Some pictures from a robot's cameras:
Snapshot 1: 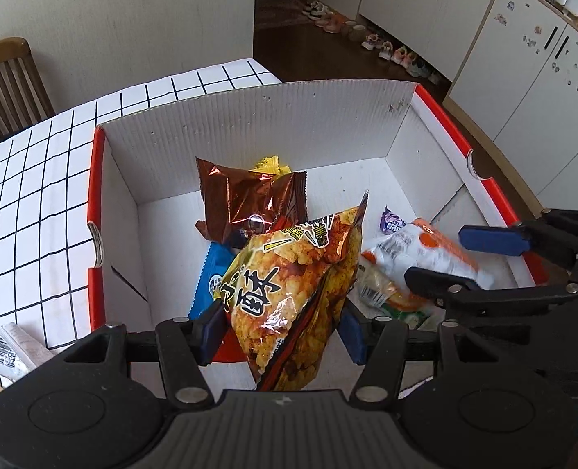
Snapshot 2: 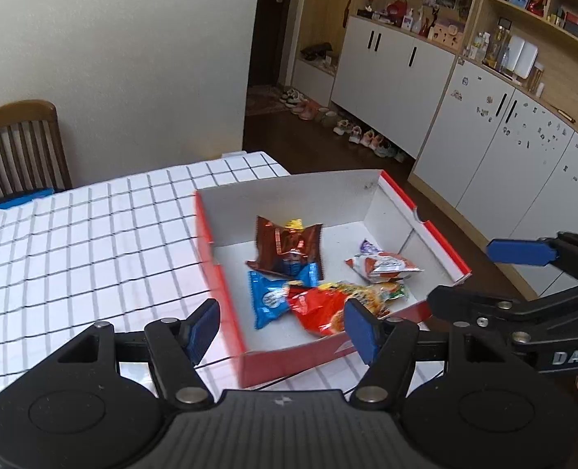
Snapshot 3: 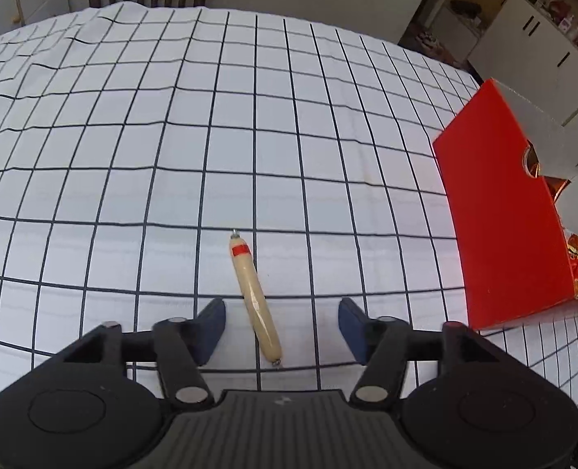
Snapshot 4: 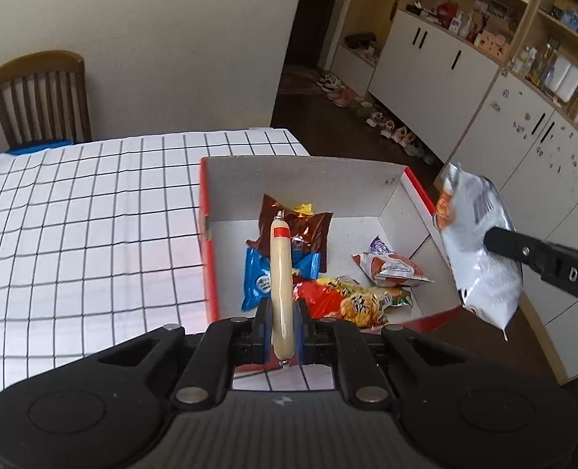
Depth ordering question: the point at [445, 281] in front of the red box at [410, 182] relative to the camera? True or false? true
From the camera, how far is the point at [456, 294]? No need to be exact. The point at [456, 294] sits about 32 cm away.
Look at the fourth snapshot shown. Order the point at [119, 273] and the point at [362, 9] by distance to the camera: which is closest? The closer one is the point at [119, 273].
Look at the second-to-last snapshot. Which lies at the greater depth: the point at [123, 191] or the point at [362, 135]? The point at [362, 135] sits farther back.
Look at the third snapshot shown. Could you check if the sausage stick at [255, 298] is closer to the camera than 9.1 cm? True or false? false
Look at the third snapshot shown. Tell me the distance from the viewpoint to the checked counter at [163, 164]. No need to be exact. It's 22 cm away.
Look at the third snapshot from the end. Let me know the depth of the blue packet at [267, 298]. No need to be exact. Maybe 35 cm.
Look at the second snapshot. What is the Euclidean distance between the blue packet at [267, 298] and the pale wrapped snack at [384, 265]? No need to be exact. Around 15 cm.
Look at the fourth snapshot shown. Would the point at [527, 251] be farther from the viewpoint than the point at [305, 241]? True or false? false
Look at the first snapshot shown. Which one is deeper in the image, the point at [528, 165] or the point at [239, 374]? It's the point at [528, 165].
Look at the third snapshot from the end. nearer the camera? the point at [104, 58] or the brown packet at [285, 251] The brown packet at [285, 251], by the look of it.
